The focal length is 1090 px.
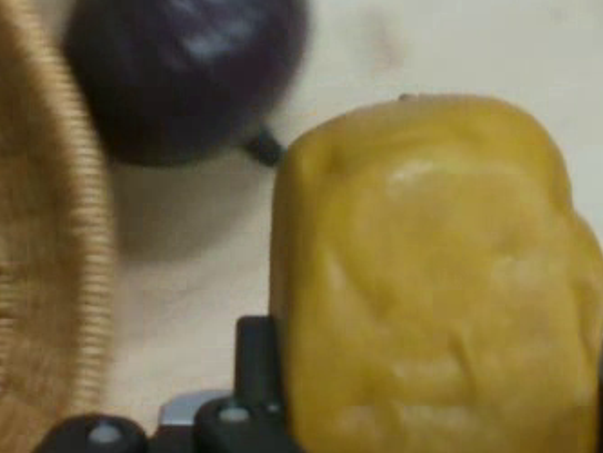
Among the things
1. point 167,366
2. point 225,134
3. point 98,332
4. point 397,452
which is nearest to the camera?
point 397,452

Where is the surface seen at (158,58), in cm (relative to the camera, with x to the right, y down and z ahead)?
(-3.9, -4.6, 29.7)

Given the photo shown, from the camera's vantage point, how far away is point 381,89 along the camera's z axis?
0.365 metres

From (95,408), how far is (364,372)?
0.509 ft

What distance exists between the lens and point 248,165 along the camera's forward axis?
0.363m

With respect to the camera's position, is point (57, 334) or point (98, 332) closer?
point (98, 332)

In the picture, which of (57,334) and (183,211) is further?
(183,211)

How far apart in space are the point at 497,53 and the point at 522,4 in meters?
0.019

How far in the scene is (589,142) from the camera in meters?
0.361

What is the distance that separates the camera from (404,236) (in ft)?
0.500

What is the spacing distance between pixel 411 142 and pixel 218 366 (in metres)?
0.208

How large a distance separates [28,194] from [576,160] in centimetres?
17.7

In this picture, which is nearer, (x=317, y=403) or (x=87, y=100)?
(x=317, y=403)

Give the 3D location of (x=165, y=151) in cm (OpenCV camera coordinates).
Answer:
(-3.9, -2.2, 31.4)

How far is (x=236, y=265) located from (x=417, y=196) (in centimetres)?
20.9

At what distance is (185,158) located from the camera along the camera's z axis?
31.9cm

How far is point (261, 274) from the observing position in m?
0.357

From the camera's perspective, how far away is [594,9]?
36.7 cm

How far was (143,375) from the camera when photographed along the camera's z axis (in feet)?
1.162

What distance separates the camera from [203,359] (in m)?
0.354

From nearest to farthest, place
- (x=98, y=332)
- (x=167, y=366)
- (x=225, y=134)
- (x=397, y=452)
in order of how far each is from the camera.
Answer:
1. (x=397, y=452)
2. (x=98, y=332)
3. (x=225, y=134)
4. (x=167, y=366)

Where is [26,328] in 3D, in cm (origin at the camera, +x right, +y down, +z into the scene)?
(-8.8, 3.3, 34.7)
